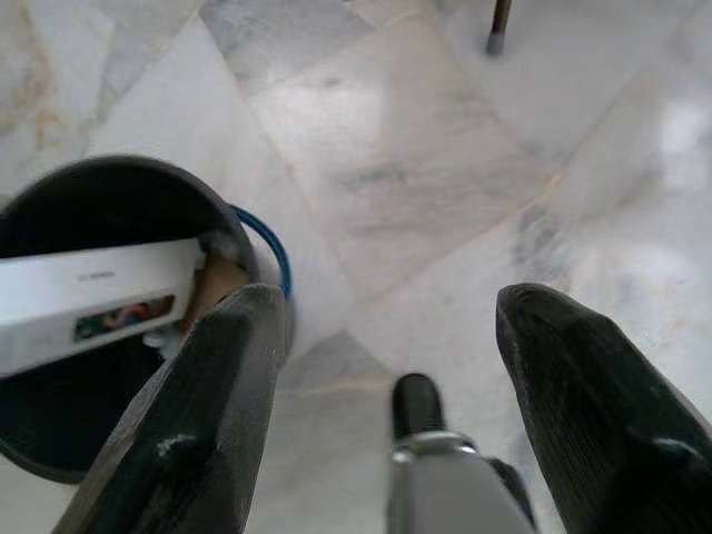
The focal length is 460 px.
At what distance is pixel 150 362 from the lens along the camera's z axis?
2.066 feet

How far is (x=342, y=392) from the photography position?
2.111ft

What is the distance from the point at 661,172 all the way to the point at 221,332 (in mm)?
755

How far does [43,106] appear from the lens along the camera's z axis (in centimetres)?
78.2

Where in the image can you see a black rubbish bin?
[50,417]

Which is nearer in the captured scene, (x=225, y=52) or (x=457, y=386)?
(x=457, y=386)

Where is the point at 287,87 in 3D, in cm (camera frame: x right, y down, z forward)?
(-11.5, -28.9, 73.2)

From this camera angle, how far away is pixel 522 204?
2.148 feet

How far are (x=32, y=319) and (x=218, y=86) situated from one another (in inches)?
18.68

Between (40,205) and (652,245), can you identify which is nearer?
(40,205)

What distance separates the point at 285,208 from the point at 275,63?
0.816 feet

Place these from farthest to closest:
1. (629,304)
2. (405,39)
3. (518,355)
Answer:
(405,39)
(629,304)
(518,355)

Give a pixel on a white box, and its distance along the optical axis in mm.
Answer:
(96, 296), 490 mm

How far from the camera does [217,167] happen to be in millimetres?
723

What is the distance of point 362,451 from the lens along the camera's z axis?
630 millimetres

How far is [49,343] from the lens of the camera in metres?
0.463

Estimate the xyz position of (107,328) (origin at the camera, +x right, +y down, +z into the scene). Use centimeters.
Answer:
(-28.9, 7.3, 51.8)

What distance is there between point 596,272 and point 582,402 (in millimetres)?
641

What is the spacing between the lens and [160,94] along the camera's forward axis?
2.485 feet
